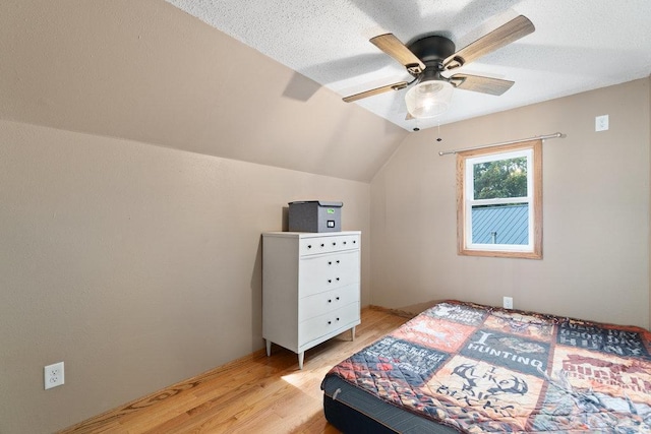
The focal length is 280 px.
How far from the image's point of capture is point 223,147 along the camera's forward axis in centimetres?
212

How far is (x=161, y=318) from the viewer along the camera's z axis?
187 cm

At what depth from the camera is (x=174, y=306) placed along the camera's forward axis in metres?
1.93

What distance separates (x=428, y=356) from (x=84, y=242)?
2.18 m

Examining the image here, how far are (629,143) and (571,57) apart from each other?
0.94m

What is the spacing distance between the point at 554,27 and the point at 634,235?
172 cm

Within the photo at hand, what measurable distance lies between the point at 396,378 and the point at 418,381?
4.7 inches

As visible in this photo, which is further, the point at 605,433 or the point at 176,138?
the point at 176,138

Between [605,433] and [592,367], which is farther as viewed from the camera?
[592,367]

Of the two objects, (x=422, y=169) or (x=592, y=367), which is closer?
(x=592, y=367)

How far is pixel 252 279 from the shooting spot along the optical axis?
7.80ft

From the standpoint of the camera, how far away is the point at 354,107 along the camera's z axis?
2539 mm

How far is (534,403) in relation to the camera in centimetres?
134

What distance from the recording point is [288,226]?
8.89 feet

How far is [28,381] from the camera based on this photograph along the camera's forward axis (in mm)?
1424

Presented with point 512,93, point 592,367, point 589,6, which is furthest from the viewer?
point 512,93

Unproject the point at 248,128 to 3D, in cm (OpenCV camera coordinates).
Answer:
(-58, -67, 212)

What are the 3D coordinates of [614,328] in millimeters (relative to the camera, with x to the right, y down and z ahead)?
(2199, 850, 2123)

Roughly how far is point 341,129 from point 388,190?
45.3 inches

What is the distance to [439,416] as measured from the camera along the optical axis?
1.25 m

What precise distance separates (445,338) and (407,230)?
1.46 metres

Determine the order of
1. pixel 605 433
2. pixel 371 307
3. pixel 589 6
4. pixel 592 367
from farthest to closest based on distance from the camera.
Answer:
1. pixel 371 307
2. pixel 592 367
3. pixel 589 6
4. pixel 605 433

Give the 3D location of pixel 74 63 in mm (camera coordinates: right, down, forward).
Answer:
(-1215, -744, 1354)
